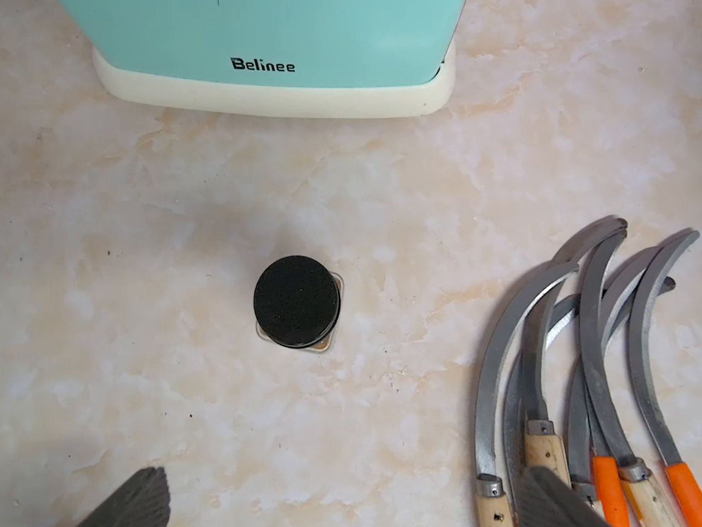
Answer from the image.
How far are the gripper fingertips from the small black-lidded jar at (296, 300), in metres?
0.109
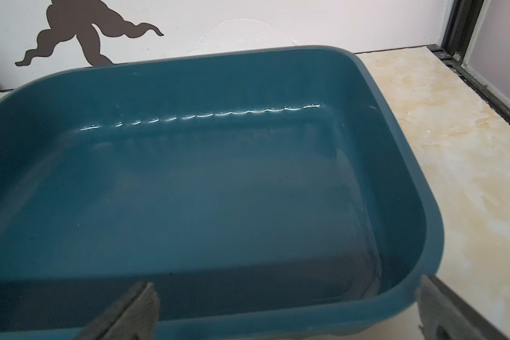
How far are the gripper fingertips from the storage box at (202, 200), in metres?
0.165
